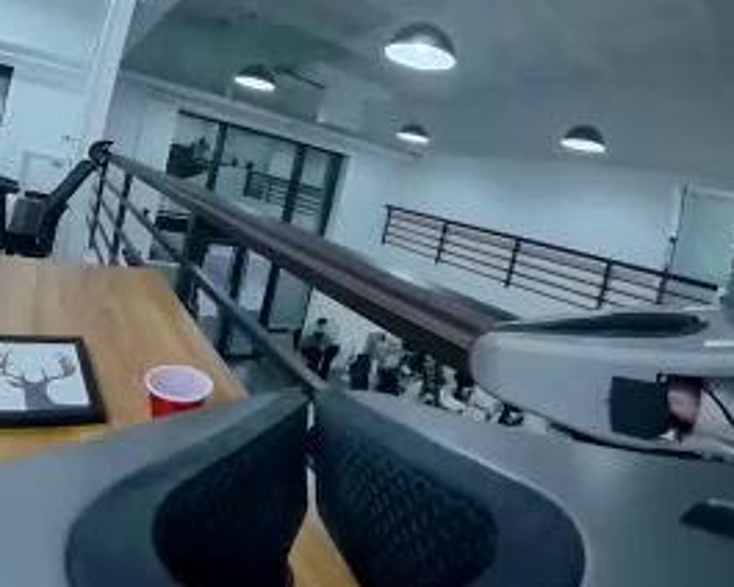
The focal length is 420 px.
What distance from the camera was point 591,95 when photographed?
5.106 meters

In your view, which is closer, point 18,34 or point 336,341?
point 18,34

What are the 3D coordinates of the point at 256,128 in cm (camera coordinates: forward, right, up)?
(573.2, -163.5, 243.2)

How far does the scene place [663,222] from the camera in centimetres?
554.0

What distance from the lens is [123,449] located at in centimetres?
7.7

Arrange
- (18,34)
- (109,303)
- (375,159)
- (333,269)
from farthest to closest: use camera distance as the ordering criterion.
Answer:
1. (375,159)
2. (18,34)
3. (109,303)
4. (333,269)

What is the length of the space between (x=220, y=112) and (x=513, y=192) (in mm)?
4658

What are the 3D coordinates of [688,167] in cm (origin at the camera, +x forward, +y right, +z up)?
(484.8, 434.4, 143.3)

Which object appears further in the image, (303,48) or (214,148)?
(214,148)

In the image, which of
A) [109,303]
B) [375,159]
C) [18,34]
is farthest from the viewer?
[375,159]

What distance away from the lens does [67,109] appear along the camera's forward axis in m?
3.661

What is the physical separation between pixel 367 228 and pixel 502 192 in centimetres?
236.2

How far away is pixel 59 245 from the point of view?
2.730 metres

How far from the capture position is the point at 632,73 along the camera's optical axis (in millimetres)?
4380

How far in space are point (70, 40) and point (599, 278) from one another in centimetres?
753.1

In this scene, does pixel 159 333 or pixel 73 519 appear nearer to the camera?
pixel 73 519

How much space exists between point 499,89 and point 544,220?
2062 millimetres

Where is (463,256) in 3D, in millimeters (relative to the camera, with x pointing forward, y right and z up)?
(6954, 1606, 587)

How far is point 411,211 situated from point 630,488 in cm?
724.7

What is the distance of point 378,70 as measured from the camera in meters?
5.451

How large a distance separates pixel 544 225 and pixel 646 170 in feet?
5.461

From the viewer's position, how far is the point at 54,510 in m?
0.056

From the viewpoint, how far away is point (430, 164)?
6.669 m
